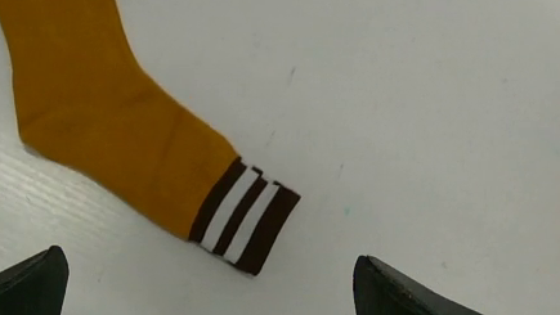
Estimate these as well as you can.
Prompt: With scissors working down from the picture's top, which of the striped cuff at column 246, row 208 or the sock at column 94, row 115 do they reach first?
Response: the sock

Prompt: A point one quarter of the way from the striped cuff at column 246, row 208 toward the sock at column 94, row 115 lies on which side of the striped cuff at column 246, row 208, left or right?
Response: left

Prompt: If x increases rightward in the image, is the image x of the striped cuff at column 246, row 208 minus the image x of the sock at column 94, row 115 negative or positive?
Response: positive

